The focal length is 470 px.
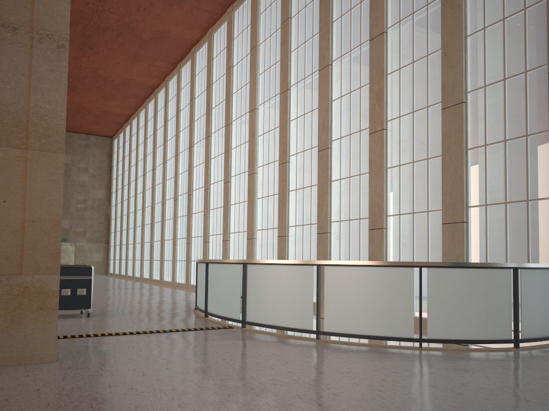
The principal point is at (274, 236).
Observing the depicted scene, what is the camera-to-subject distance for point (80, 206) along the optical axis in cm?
5871

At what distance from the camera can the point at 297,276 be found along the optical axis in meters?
10.9

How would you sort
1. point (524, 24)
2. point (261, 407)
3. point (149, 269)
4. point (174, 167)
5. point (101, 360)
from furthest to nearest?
1. point (149, 269)
2. point (174, 167)
3. point (524, 24)
4. point (101, 360)
5. point (261, 407)

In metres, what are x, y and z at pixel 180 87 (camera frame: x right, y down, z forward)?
(-7.38, -11.71, 37.20)

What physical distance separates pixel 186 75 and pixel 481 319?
32.2 m

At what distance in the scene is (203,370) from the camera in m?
7.48

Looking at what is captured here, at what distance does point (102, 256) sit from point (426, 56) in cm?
5251

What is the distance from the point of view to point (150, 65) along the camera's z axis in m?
38.0

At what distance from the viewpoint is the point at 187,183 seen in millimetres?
34619

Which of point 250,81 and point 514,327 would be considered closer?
point 514,327

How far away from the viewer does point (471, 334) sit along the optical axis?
9567 millimetres

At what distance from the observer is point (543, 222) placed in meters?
11.7

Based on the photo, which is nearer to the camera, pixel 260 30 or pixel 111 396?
pixel 111 396

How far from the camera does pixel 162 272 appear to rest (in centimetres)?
3936

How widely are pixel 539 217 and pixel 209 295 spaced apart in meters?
9.07

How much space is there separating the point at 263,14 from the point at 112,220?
4064 centimetres

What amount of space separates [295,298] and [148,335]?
3.47 metres

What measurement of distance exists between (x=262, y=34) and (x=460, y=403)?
2364 centimetres

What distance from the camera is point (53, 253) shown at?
26.1 ft

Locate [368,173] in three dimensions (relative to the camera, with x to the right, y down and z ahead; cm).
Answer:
(345, -233, 1751)

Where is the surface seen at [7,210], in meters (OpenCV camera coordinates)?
(-4.33, -0.43, 7.68)

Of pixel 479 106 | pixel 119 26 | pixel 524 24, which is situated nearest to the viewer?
pixel 524 24

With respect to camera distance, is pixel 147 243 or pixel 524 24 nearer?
pixel 524 24
